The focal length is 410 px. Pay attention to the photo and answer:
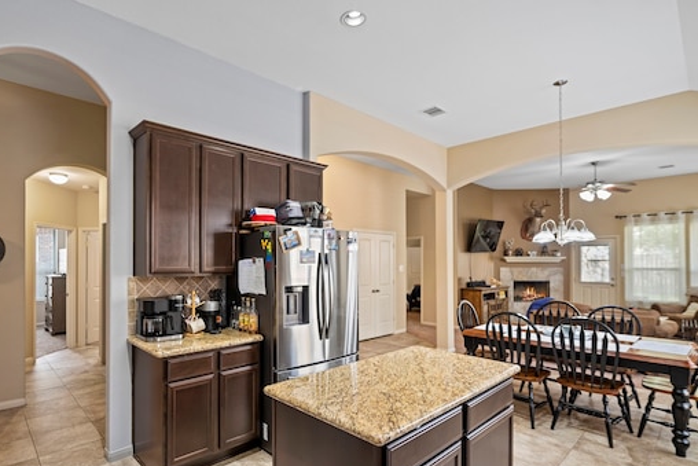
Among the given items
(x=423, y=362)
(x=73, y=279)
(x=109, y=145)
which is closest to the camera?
(x=423, y=362)

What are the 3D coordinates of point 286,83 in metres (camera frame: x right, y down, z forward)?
(-0.64, -1.49, 4.09)

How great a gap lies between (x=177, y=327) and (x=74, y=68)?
6.50ft

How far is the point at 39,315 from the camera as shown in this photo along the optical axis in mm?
9016

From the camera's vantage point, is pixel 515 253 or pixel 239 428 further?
pixel 515 253

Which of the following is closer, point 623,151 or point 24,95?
point 24,95

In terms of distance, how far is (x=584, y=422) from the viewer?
12.6 feet

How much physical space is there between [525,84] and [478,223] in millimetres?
5469

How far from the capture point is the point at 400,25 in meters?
3.19

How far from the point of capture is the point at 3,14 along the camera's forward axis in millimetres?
2438

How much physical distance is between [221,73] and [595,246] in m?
9.22

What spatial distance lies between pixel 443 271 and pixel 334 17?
171 inches

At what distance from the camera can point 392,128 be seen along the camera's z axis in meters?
5.48

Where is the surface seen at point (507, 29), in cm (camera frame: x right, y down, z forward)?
(121, -156, 333)

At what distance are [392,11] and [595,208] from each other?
863 cm

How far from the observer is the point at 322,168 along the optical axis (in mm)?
4139

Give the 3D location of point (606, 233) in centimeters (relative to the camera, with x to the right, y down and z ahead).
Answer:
(569, 2, 962)

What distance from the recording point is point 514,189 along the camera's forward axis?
1037cm

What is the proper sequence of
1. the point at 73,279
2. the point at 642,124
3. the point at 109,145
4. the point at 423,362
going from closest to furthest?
the point at 423,362, the point at 109,145, the point at 642,124, the point at 73,279

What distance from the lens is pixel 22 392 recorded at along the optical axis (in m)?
3.80

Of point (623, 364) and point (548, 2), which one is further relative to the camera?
point (623, 364)

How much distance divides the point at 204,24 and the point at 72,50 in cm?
95

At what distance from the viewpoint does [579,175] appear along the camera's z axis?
28.9 feet
